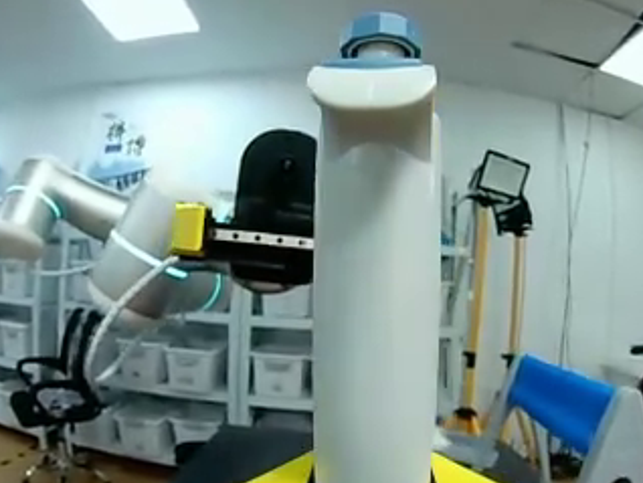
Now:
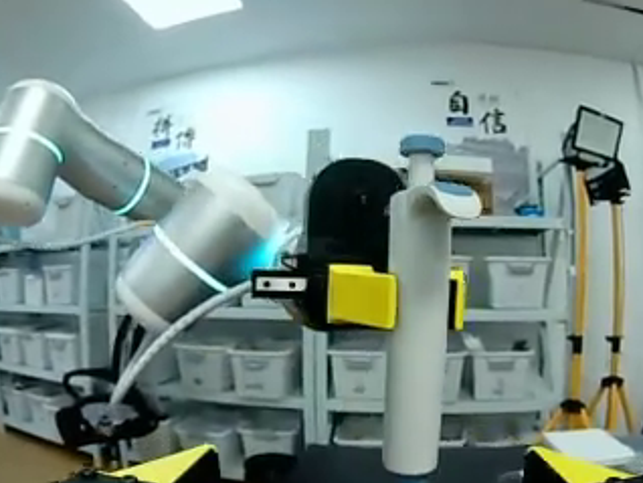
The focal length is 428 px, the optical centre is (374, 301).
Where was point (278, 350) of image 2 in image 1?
[207, 350]
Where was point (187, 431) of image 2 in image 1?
[125, 418]
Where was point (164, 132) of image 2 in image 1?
[117, 137]
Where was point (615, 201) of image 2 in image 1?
[519, 233]
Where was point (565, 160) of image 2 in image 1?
[471, 197]
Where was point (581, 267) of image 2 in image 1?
[478, 292]
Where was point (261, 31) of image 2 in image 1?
[214, 49]
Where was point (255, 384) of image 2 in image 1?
[186, 379]
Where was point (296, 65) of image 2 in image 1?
[243, 85]
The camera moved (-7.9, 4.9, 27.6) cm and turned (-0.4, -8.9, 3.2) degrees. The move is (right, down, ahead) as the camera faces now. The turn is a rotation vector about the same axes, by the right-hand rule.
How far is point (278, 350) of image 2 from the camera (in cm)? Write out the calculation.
Match in image 1: (207, 350)
Lens distortion: too large to triangulate
Depth by eye ≈ 193.2 cm
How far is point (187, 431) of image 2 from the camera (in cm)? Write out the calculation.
Match in image 1: (125, 418)
Lens distortion: too large to triangulate
Depth by eye ≈ 193.7 cm
